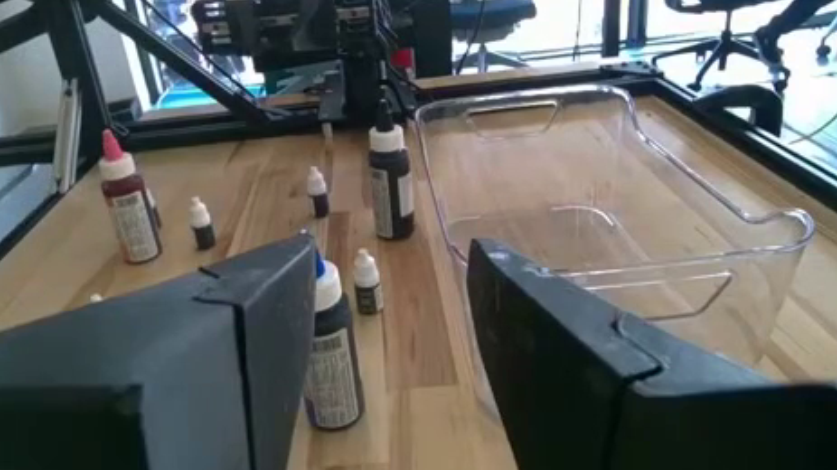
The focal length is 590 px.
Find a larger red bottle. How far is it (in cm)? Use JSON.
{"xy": [125, 192], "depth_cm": 49.2}
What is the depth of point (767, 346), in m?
0.346
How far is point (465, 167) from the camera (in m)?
0.623
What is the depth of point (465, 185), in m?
0.583
